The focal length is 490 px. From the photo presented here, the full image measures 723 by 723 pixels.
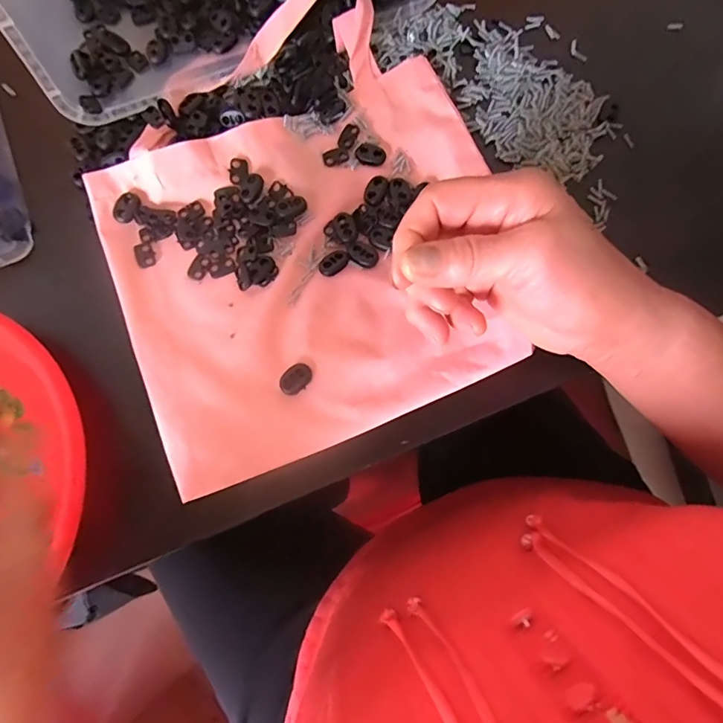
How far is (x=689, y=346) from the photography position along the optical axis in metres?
0.25

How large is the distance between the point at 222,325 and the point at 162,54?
22.5cm

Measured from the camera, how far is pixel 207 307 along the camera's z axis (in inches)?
13.13

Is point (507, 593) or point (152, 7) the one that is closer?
point (507, 593)

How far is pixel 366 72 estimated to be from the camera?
1.230 feet

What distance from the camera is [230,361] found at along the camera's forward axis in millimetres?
321

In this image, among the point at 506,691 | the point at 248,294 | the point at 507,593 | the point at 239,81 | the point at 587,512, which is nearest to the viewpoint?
the point at 506,691

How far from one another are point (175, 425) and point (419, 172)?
24.1cm

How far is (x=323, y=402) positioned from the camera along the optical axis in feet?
1.02

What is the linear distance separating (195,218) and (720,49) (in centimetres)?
46.1

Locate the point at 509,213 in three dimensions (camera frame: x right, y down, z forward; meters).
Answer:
(0.071, -0.071, 0.235)

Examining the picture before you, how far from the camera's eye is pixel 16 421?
0.31 metres

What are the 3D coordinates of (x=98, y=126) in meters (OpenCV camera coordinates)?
(-0.197, -0.176, 0.368)

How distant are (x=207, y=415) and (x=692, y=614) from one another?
0.27 metres

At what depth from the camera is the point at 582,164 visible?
35.4cm

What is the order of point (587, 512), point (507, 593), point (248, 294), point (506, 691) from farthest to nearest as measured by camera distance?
point (248, 294), point (587, 512), point (507, 593), point (506, 691)

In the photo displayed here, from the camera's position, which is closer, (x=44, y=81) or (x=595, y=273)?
(x=595, y=273)

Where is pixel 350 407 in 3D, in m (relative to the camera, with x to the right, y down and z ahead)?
(-0.007, 0.029, 0.310)

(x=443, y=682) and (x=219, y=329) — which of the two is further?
(x=219, y=329)

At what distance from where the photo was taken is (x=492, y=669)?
222 mm

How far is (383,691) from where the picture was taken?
9.42 inches

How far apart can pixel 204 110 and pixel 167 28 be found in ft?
0.25

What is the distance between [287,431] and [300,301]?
87mm
